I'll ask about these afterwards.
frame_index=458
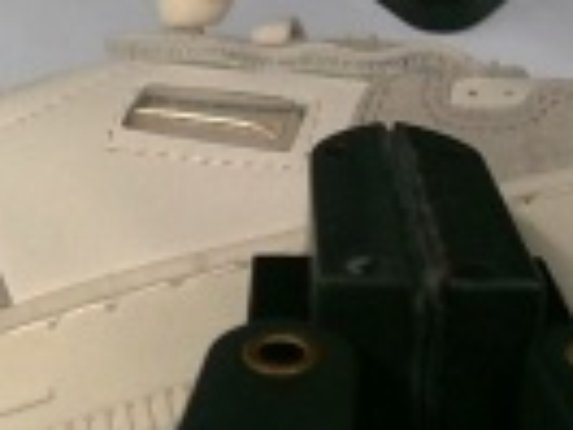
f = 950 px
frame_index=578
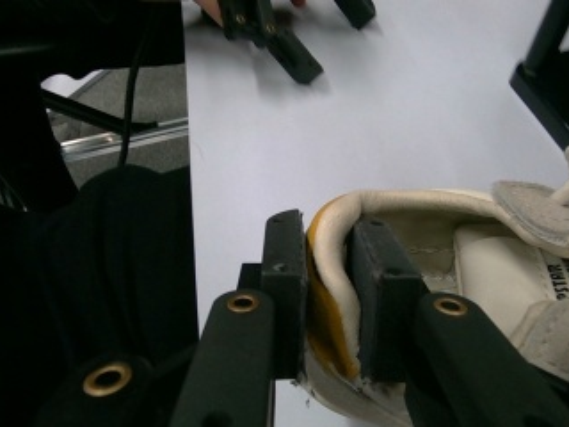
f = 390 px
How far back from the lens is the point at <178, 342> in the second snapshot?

28.7 centimeters.

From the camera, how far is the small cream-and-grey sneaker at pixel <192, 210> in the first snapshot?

11.1 centimeters.

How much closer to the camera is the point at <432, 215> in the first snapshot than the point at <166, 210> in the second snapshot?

24.6 centimeters.

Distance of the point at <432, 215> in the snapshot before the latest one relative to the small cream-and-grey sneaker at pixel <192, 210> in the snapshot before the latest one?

3.5 centimeters.

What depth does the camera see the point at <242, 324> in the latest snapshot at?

6.4 centimeters.

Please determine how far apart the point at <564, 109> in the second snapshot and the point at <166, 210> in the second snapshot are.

29.6 centimeters.

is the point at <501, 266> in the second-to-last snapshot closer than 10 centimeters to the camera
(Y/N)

Y.

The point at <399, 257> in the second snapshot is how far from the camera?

7.8 centimeters.

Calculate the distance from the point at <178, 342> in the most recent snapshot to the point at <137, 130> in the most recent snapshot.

115.3 centimeters.

